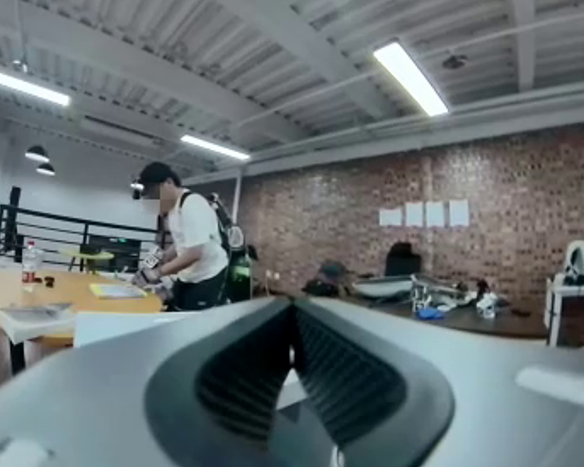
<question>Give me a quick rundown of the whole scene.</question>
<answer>It's an indoor workspace with a brick wall, a white beamed ceiling and strip lights. Someone in a white t-shirt and dark cap, wearing a backpack, is leaning over a wooden table on the left. A cluttered dark table sits by the brick wall, and the gripper fills the bottom of the view.</answer>
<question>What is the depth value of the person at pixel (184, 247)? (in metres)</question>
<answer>approx. 1.49 m</answer>
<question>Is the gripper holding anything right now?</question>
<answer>No, I can't see any object held between the gripper's fingers.</answer>
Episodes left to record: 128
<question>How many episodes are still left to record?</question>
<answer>There are 128 episodes left to record.</answer>
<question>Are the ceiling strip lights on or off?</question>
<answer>On</answer>
